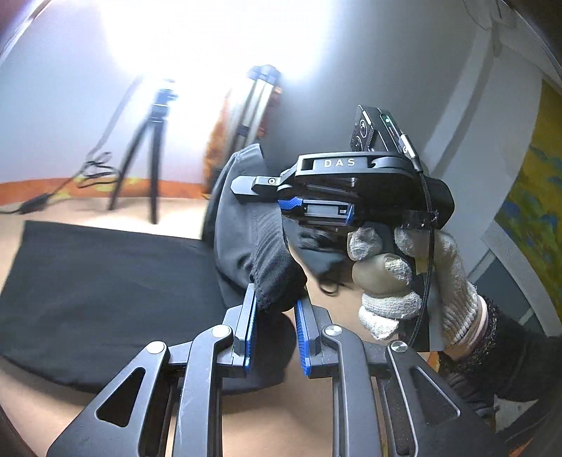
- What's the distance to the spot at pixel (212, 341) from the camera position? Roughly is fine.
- About 0.07 m.
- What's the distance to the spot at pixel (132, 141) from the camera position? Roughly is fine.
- About 0.23 m.
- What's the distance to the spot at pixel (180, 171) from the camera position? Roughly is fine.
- About 0.40 m.
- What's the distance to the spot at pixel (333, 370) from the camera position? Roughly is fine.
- About 0.06 m.
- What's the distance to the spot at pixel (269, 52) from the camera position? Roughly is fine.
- About 0.32 m.
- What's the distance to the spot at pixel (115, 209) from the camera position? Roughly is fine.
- About 0.27 m.
